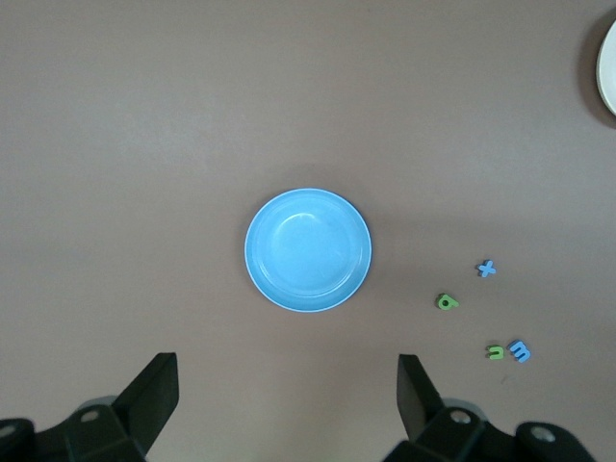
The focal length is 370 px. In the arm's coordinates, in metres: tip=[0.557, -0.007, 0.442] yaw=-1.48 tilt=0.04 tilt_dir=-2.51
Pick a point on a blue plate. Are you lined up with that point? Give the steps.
Blue plate: at (309, 247)
Where the gripper would land: (298, 239)
Gap right in the image: about 0.018 m
Gap up in the image: about -0.015 m
Image right, in the arm's axes = (cos(yaw), sin(yaw)) = (cos(-1.48), sin(-1.48)) = (0.091, -0.996)
Image up, in the arm's axes = (-sin(yaw), cos(yaw)) = (0.996, 0.091)
Move = gap right * image right + gap up * image up = 0.018 * (0.091, -0.996) + (-0.015) * (0.996, 0.091) = (-0.013, -0.019) m
Goal = tip + move = (0.557, -0.007) + (-0.013, -0.019) = (0.544, -0.026) m
Length of the move = sqrt((-0.013)^2 + (-0.019)^2) = 0.023 m
Lined up (within 0.02 m)? 0.023 >= 0.02, so no
